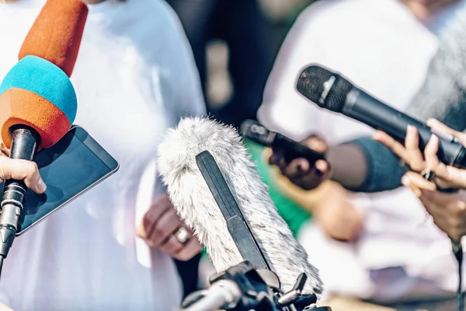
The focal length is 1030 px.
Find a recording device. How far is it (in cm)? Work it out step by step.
Pixel: (65, 176)
Endpoints: (17, 235), (96, 141)
Span in the image = sqrt((96 - 17)^2 + (235 - 141)^2) = 123 px
Real span ≈ 14.7 cm
Depth = focal length * real span / span in the image = 1030 * 14.7 / 123 = 123.1 cm
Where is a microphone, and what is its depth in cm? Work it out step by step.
Pixel: (243, 195)
Endpoints: (170, 130), (316, 295)
Span in the image = sqrt((316 - 170)^2 + (295 - 130)^2) = 220 px
Real span ≈ 24.5 cm
Depth = focal length * real span / span in the image = 1030 * 24.5 / 220 = 114.7 cm
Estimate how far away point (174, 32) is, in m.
1.544
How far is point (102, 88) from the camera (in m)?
1.465
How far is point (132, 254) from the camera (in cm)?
148.2
